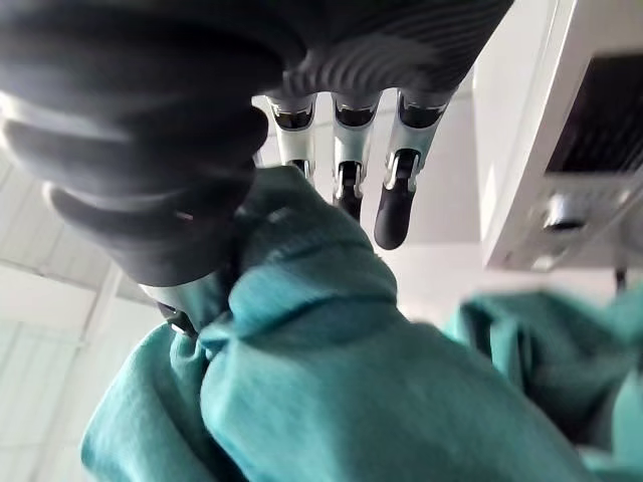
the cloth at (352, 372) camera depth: 0.06 m
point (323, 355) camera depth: 0.06 m
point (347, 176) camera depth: 0.16 m
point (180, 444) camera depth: 0.07 m
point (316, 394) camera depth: 0.06 m
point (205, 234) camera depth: 0.07 m
